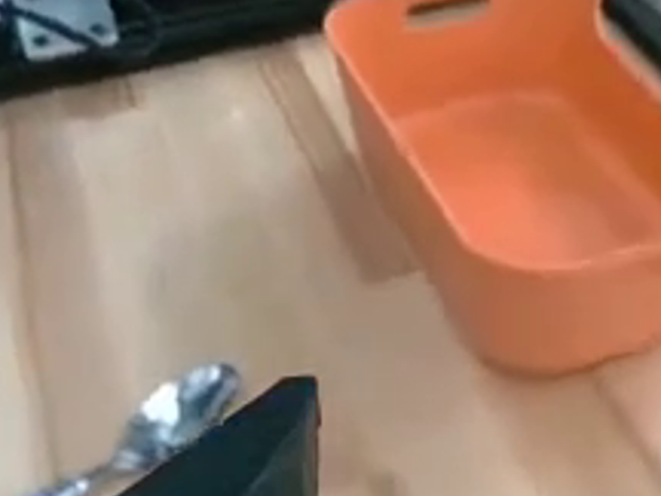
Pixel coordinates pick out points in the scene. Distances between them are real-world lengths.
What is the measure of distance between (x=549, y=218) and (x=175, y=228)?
0.584ft

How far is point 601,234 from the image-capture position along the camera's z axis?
458mm

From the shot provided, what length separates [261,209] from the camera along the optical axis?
49.1 centimetres

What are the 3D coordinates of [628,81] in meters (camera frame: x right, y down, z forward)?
(0.146, -0.081, 0.473)

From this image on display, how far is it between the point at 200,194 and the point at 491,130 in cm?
15.2

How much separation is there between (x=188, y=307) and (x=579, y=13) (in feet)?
0.800

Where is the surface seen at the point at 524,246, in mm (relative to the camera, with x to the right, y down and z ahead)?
(91, -1, 458)

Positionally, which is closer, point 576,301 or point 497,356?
point 576,301

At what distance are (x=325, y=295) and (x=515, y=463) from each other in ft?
0.390

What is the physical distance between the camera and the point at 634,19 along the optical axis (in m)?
0.565

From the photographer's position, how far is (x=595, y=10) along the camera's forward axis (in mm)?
491

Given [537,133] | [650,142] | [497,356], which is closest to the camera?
[497,356]

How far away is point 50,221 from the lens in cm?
49.4

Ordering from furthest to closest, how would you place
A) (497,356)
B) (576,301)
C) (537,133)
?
(537,133) > (497,356) > (576,301)

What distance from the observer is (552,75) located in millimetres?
524

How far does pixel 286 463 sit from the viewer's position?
0.277ft

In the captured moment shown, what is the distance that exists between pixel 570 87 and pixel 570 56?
0.017 metres

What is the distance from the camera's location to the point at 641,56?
0.561m

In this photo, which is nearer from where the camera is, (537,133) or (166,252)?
(166,252)

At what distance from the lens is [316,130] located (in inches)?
20.97

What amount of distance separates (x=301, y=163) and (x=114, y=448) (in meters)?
0.182

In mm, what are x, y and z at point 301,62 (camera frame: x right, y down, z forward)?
(-15, -106, 579)
